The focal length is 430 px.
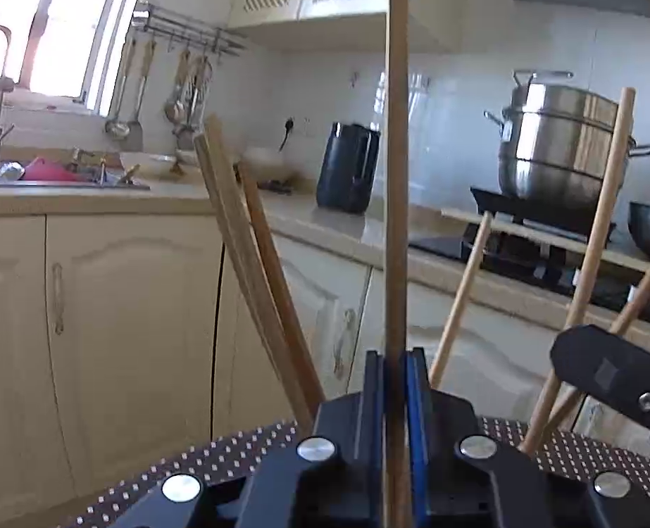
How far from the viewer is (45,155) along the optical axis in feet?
3.40

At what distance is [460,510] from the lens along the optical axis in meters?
0.06

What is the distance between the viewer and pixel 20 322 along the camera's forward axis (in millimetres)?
649

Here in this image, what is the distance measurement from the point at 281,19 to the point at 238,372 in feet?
3.46

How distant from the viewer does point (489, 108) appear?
114.4 centimetres

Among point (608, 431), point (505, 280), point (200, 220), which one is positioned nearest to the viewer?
point (608, 431)

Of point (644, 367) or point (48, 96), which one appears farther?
point (48, 96)

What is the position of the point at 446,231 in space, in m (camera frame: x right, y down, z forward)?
(0.316, -0.083, 1.095)

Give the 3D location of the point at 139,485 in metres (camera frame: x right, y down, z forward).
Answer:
(-0.127, 0.144, 0.241)

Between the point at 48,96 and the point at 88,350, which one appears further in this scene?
the point at 48,96

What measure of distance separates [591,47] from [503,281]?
82.3 cm

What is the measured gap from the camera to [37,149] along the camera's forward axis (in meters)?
1.02

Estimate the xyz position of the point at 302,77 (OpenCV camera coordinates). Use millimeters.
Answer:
(-105, -728, 1591)

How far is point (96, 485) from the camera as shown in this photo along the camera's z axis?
83.5 centimetres

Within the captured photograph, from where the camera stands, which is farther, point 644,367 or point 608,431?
point 608,431

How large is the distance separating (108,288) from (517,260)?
2.653 feet

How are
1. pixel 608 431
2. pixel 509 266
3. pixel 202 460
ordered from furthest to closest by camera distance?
pixel 509 266 > pixel 608 431 > pixel 202 460

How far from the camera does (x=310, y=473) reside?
0.07 meters

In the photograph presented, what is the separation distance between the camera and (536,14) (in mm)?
1002

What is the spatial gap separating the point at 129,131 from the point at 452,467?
142.8cm

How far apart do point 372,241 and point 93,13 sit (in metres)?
1.21

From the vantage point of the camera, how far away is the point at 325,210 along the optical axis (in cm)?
109.5

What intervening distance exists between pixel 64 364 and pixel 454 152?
3.837ft
